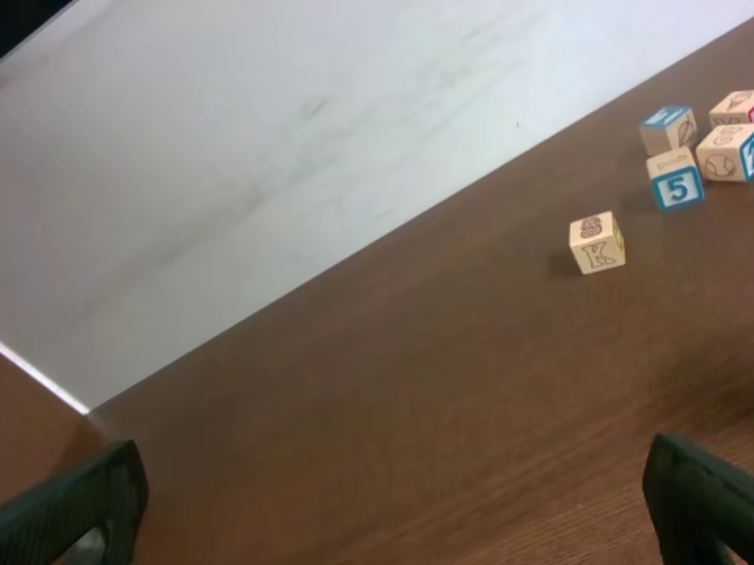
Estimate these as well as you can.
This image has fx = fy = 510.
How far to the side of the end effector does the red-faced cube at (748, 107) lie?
Right by 10.1 inches
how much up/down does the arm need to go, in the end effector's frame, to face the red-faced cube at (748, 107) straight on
Up by 1.0 inches
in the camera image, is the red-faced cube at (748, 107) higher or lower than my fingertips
Higher
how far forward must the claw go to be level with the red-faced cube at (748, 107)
12.6 inches
